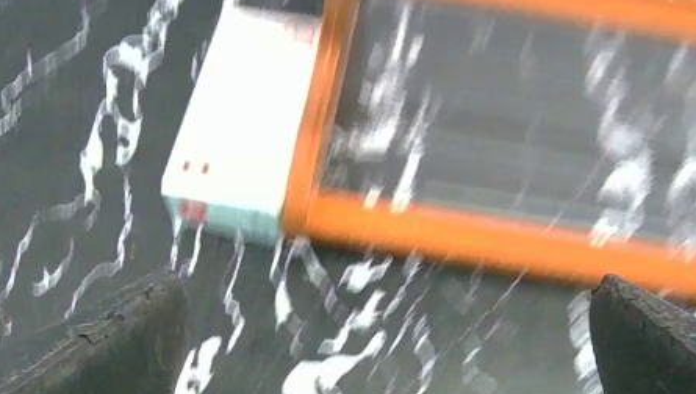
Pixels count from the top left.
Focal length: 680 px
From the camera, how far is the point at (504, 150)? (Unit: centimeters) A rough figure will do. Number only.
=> 37
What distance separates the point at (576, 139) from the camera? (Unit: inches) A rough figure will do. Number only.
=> 15
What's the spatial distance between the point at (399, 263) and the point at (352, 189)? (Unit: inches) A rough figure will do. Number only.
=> 2
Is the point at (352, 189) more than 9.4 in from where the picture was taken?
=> yes
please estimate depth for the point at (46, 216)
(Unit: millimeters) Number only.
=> 339
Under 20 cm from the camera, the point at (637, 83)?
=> no
